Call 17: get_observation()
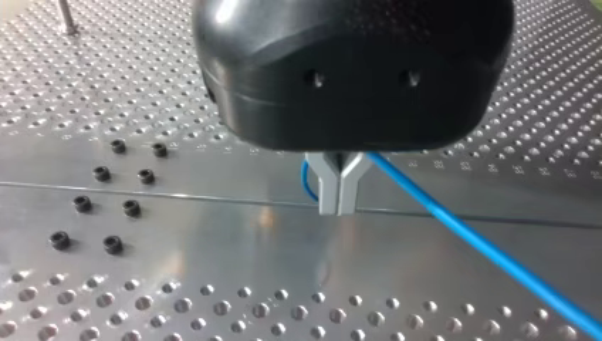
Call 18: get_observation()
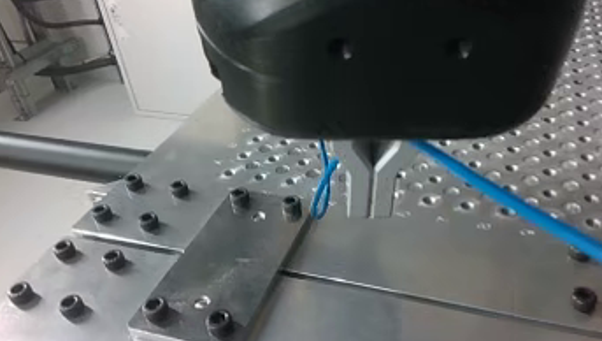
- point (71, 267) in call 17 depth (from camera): 237 mm.
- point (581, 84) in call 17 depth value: 439 mm.
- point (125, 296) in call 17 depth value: 226 mm.
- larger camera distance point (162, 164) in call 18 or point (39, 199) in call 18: Point (39, 199) in call 18.
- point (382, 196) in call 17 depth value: 295 mm.
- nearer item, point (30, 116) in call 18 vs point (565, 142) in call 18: Point (565, 142) in call 18.
